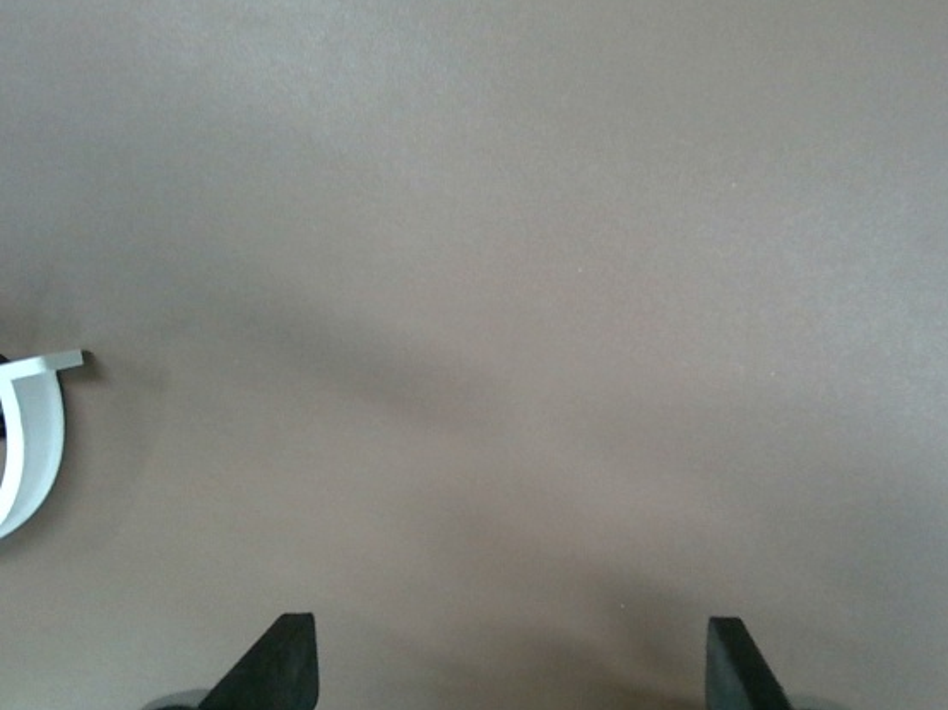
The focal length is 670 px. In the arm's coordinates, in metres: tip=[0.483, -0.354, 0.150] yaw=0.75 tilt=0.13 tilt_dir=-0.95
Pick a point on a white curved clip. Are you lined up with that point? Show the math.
White curved clip: pixel (31, 404)
Where the gripper would land: (536, 462)
Gap right in the image: about -0.226 m
Gap up in the image: about 0.037 m
Image right, in the arm's axes = (cos(yaw), sin(yaw)) = (cos(0.75), sin(0.75)) = (0.732, 0.682)
Image up, in the arm's axes = (-sin(yaw), cos(yaw)) = (-0.682, 0.732)
Move = gap right * image right + gap up * image up = -0.226 * (0.732, 0.682) + 0.037 * (-0.682, 0.732) = (-0.191, -0.127) m
New position = tip + move = (0.483, -0.354) + (-0.191, -0.127) = (0.292, -0.481) m
Length of the move = sqrt((-0.191)^2 + (-0.127)^2) = 0.229 m
Lined up (within 0.02 m)? 0.229 >= 0.02, so no
